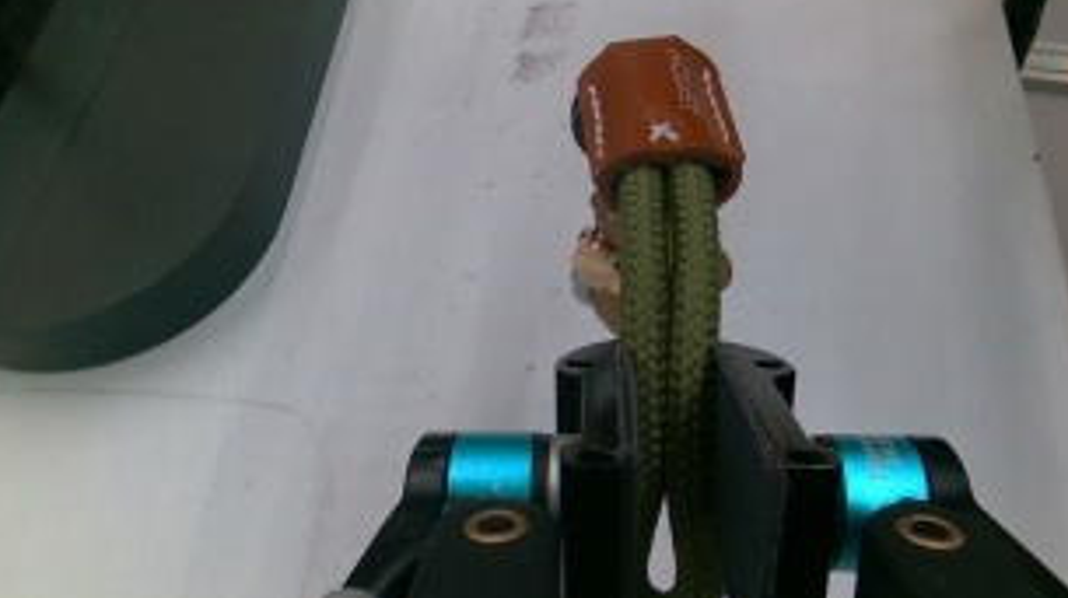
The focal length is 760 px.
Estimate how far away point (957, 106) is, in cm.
31.9
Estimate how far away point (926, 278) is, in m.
0.285
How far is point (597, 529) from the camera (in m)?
0.071
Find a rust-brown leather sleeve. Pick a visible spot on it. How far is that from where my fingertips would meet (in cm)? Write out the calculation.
Where the fingertips would meet: at (660, 420), depth: about 11.4 cm
Rust-brown leather sleeve: at (660, 117), depth: about 9.9 cm
Ahead = object depth - fingertip depth = 9.9 - 11.4 = -1.5 cm
Right of the fingertips: about -0.1 cm
Down from the fingertips: about -4.0 cm
Straight-line distance = sqrt(ahead^2 + right^2 + down^2) = sqrt((-1.5)^2 + (-0.1)^2 + (-4.0)^2) = 4.3 cm
